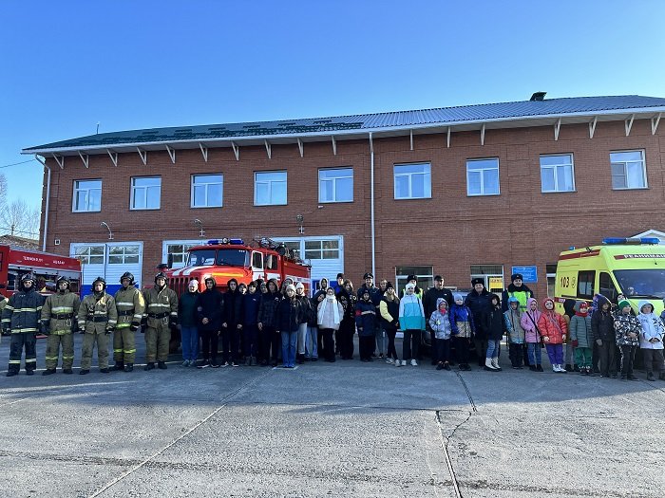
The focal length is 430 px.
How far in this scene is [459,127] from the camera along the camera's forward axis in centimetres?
1858

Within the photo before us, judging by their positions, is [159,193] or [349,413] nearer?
[349,413]

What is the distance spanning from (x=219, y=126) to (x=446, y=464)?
23043 millimetres

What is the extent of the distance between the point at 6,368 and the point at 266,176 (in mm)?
13391

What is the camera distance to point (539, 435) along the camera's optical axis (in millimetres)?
4938

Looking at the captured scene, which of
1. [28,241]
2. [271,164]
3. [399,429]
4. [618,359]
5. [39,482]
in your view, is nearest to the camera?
[39,482]

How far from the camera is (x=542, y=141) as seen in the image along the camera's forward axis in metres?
18.3

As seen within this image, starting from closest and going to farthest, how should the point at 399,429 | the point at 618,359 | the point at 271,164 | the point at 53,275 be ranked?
1. the point at 399,429
2. the point at 618,359
3. the point at 53,275
4. the point at 271,164

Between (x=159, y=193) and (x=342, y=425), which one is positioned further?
(x=159, y=193)

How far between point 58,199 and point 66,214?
912 millimetres

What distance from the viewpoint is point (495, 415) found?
18.7ft

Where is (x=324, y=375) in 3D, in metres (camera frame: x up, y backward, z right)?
(-2.33, -7.94, -0.15)

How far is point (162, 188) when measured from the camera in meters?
20.7

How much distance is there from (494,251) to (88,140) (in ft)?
67.8

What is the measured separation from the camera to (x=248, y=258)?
1127cm

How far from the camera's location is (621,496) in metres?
3.48

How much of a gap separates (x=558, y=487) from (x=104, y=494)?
372 centimetres

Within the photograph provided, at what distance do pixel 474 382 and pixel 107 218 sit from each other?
1936 centimetres

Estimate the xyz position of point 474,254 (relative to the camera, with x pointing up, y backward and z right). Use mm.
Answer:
(-240, -18125, 5973)

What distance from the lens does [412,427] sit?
5.15 metres

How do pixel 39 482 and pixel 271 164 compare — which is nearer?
pixel 39 482

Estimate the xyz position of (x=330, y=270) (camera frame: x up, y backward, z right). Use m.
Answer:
(-0.98, -19.23, -0.11)

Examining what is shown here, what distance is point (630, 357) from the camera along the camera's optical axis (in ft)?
26.2
